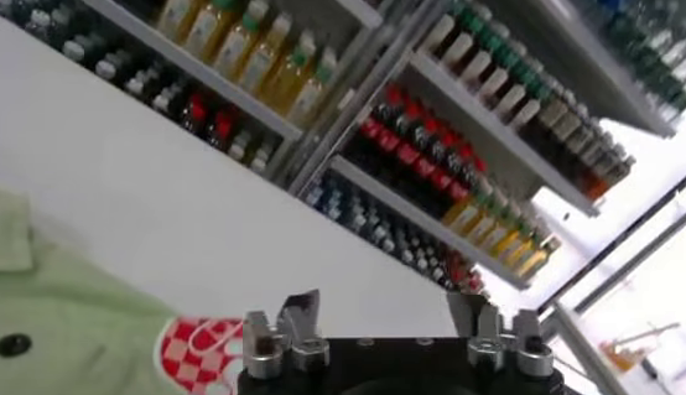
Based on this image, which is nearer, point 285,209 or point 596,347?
point 285,209

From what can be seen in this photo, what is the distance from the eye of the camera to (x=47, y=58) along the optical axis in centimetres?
49.0

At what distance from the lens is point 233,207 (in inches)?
19.83

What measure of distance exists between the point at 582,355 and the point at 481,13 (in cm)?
101.9

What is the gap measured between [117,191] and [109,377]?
0.190 metres

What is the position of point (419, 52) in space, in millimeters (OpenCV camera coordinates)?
(200, -378, 1055)

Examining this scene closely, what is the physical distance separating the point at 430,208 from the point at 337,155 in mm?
359

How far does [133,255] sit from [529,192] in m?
1.643

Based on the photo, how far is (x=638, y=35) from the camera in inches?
45.18

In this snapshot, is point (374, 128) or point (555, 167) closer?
point (374, 128)

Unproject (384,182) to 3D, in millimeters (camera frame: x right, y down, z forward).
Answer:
(127, -45, 1227)

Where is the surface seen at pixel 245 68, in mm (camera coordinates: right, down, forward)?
(-245, -325, 1044)

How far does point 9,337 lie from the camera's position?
253 millimetres

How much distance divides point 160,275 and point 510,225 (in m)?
1.212

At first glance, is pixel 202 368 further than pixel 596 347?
No

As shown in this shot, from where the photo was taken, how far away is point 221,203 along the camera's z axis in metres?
0.491

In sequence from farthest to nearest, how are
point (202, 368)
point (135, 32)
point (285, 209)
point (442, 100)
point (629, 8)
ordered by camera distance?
point (442, 100) → point (629, 8) → point (135, 32) → point (285, 209) → point (202, 368)

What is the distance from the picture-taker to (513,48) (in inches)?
44.18

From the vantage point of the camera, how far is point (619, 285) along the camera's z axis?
240.4 centimetres

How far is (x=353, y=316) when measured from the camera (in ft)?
1.611

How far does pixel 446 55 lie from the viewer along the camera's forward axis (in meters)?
1.100

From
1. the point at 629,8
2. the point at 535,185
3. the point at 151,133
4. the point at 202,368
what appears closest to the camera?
the point at 202,368

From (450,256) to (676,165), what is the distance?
1.248 meters
